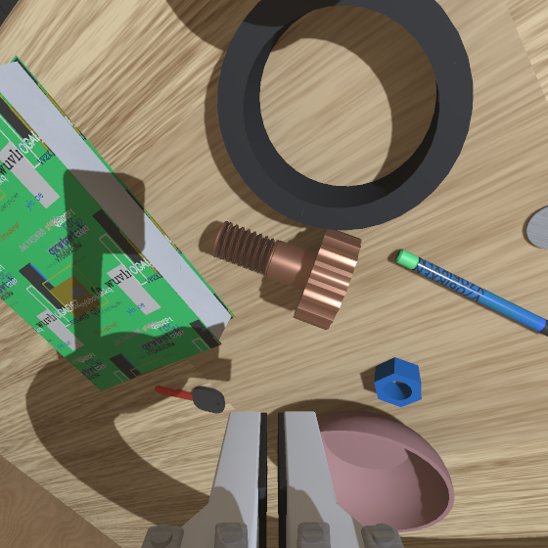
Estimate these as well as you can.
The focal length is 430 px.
Input: Estimate the distance between the camera and pixel column 156, row 353. Measure in meters.
Output: ~0.277 m.
Input: How far back from the lens is the nut seen at column 397, row 389 (meters)?
Output: ~0.269 m.
Input: Report the depth value at the book seen at column 90, row 250. Measure in meters.
Output: ~0.240 m.
